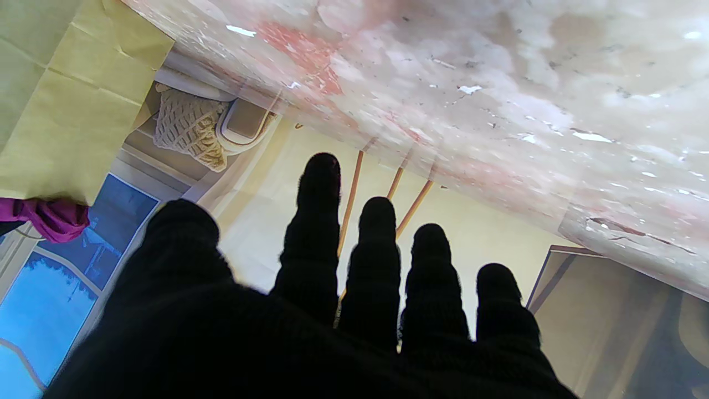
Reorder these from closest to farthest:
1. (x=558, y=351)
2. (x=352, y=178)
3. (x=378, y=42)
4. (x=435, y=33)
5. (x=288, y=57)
(x=435, y=33), (x=378, y=42), (x=288, y=57), (x=558, y=351), (x=352, y=178)

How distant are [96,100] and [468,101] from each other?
461 millimetres

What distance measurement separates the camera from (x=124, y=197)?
25.75 inches

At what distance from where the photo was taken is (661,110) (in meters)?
0.128

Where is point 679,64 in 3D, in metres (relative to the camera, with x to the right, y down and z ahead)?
(0.112, -0.045, 0.102)

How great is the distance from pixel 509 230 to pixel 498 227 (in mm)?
18

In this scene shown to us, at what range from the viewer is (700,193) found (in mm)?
173

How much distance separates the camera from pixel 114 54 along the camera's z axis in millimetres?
387

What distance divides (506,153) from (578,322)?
391 mm

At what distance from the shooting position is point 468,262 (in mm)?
547

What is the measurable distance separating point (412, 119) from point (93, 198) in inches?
17.95

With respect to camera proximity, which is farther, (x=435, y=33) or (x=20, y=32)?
(x=20, y=32)

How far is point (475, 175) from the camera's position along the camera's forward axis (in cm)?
39.1

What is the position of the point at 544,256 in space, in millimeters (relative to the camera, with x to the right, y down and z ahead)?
(315, 104, 507)

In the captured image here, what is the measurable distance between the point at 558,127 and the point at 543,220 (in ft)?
1.002

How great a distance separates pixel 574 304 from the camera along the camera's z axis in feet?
1.587

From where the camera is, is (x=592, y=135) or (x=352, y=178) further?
(x=352, y=178)

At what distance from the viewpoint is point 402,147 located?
0.436 metres

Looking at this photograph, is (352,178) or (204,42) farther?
(352,178)

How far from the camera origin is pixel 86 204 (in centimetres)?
42.2

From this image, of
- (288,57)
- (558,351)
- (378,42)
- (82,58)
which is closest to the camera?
(378,42)

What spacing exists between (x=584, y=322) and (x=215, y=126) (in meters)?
0.841

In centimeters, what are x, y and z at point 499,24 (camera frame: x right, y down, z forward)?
(6.0, -7.2, 12.7)
